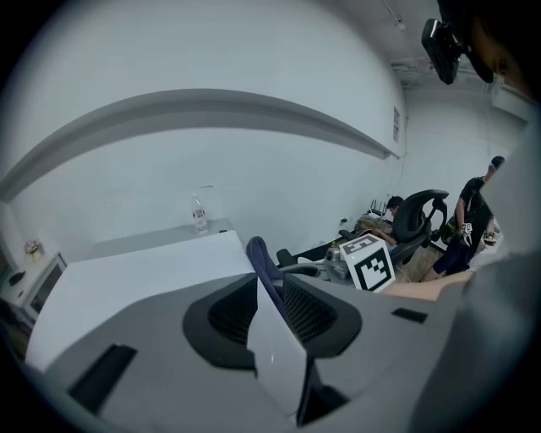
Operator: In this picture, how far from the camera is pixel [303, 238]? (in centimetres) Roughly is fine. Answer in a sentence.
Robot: Looking through the camera, pixel [303, 238] is about 132 centimetres away.
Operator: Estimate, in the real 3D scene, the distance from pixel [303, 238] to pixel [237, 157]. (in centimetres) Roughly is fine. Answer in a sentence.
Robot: From pixel [303, 238] to pixel [237, 157] it is 100 centimetres.
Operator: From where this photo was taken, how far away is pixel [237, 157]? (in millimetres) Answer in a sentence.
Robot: From the viewpoint of this photo, pixel [237, 157] is 721 millimetres away.
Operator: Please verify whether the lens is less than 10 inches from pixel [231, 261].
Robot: yes
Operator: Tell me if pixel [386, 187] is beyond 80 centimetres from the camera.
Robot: yes
